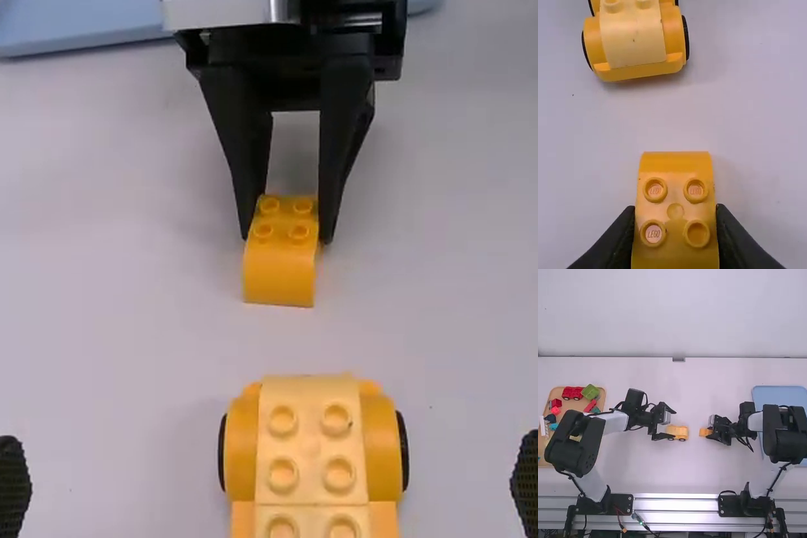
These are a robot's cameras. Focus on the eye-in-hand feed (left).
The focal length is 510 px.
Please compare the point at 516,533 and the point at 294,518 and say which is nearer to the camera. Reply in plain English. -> I'd say the point at 294,518.
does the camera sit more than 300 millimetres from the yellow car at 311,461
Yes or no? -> no
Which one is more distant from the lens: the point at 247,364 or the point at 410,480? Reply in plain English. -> It's the point at 247,364.
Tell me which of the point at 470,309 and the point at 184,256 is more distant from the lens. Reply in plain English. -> The point at 184,256 sits farther back.
